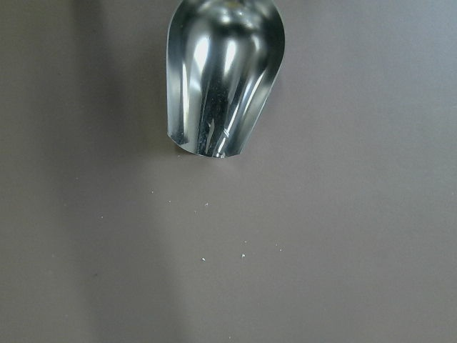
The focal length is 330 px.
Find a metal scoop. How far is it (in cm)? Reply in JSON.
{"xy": [226, 48], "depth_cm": 28.6}
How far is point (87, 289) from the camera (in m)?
0.327
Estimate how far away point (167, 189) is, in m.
0.321
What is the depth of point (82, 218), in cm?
32.0
